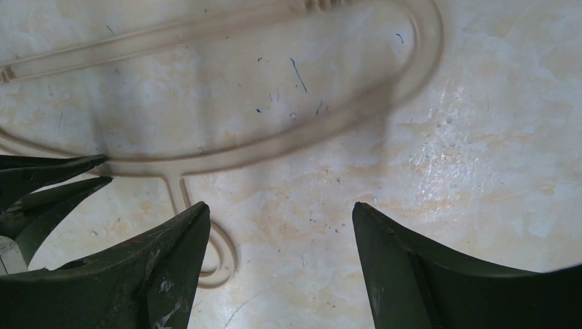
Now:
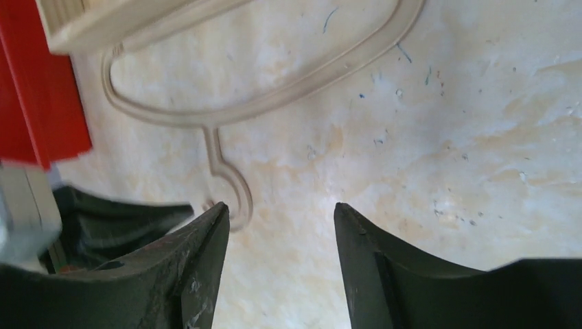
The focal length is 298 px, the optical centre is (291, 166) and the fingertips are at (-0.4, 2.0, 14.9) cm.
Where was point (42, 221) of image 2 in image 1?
out of view
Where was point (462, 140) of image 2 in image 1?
[338, 166]
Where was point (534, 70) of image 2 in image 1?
[394, 123]
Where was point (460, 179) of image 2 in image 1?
[332, 197]
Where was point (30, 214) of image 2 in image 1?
out of view
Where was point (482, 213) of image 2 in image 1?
[344, 224]
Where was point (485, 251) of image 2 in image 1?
[342, 251]
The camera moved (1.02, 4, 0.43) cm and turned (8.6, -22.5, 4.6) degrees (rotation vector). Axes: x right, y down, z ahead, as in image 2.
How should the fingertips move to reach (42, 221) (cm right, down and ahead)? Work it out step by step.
Match in image 1: out of view, so can't triangulate
Depth ≈ 15.2 cm
Right of the camera ≈ -12.9 cm
Down from the camera ≈ 2.8 cm
Offset = (right, down, depth) − fingertips = (-12.9, 2.8, 15.2) − (-0.4, 2.0, 14.9) = (-12.5, 0.8, 0.3) cm
If I closed now, would that point be between the fingertips? no
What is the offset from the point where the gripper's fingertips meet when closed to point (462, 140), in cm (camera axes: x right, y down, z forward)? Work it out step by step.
Match in image 1: (338, 166)
Lens distortion: small
Corrected for the turn = (338, 166) rotated by (-8.6, 22.5, -4.6) degrees = (477, 205)
Disparity in y = 205 − 140 = 65 px
Pixels from centre = 205 − 166 = 39 px
Depth = (focal length × move down − pixels from centre × move ahead) ÷ disparity = (298 × 4 − 39 × 0.43) ÷ 65 = (1192 − 16.77) ÷ 65 = 1175.23 ÷ 65 = 18.1 cm
Right of the camera ≈ 10.6 cm
Down from the camera ≈ -1.6 cm
Offset = (right, down, depth) − fingertips = (10.6, -1.6, 18.1) − (-0.4, 2.0, 14.9) = (11.0, -3.6, 3.2) cm
If I closed now, would that point be between the fingertips? no
